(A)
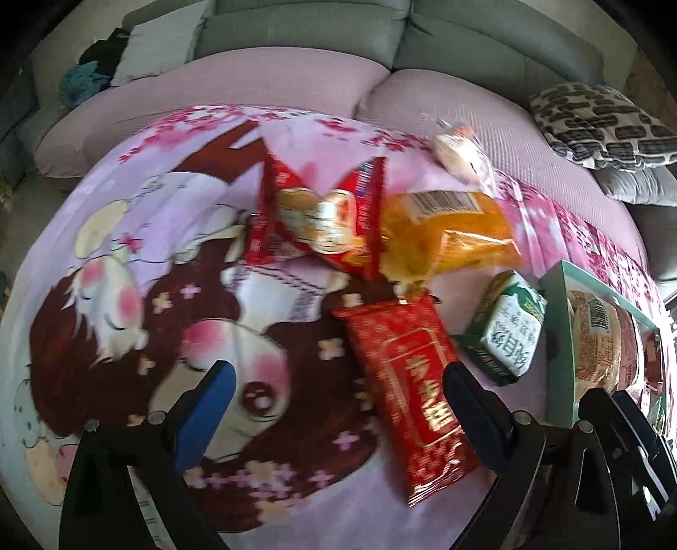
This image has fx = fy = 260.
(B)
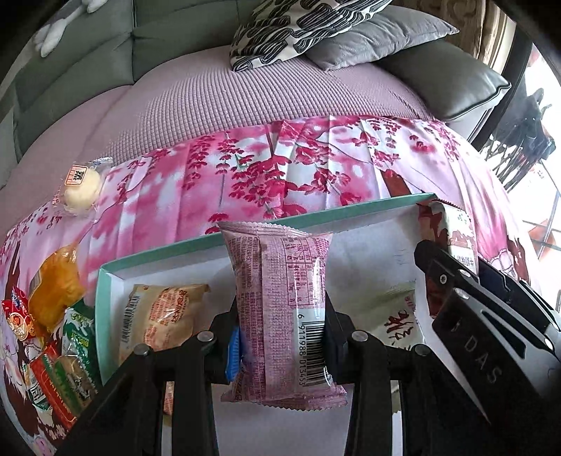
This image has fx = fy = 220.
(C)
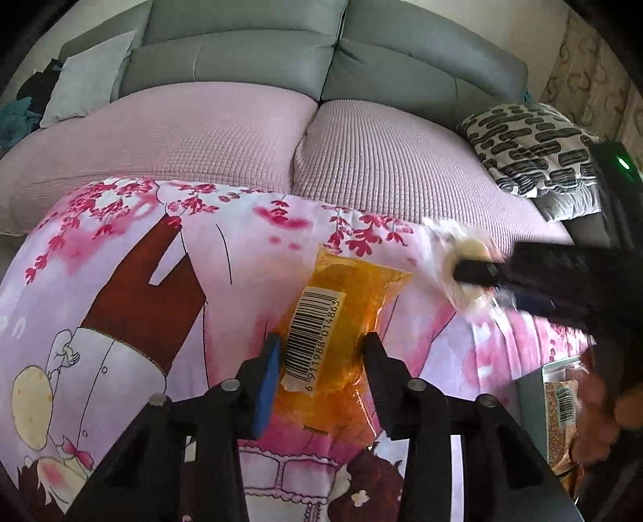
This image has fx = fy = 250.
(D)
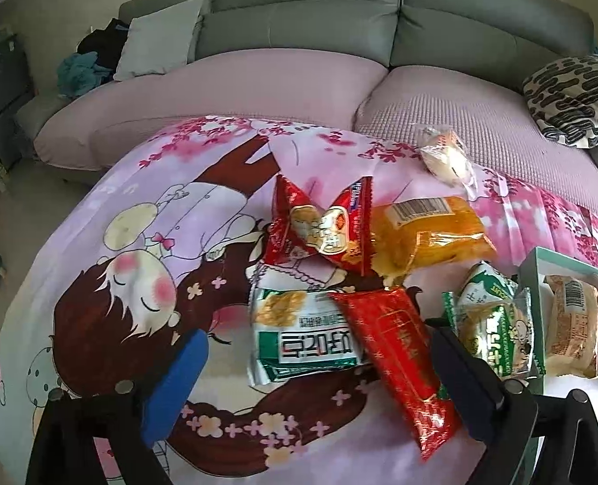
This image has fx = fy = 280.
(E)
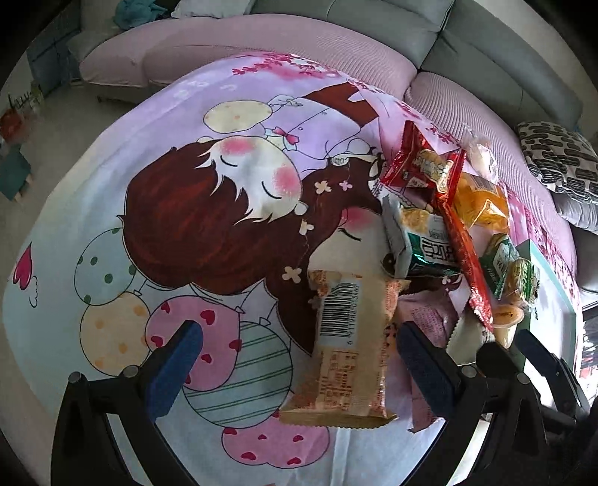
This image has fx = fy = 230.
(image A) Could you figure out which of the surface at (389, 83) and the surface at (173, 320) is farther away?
surface at (389, 83)
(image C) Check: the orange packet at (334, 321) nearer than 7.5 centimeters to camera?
No
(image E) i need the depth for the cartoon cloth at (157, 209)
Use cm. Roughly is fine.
15
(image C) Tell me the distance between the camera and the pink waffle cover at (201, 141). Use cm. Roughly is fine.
29
